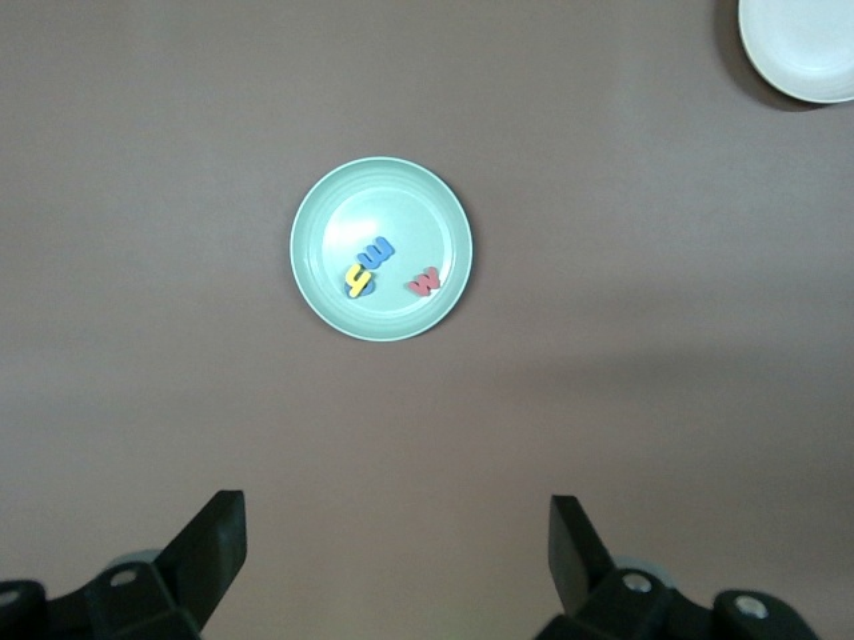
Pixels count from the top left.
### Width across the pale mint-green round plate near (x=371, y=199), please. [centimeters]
It's about 19.8 cm across.

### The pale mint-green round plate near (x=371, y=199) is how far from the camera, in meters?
About 0.575 m from the camera.

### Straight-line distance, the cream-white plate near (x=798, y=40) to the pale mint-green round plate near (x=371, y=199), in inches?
~18.9 in

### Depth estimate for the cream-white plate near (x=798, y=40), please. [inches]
21.3 in or so.

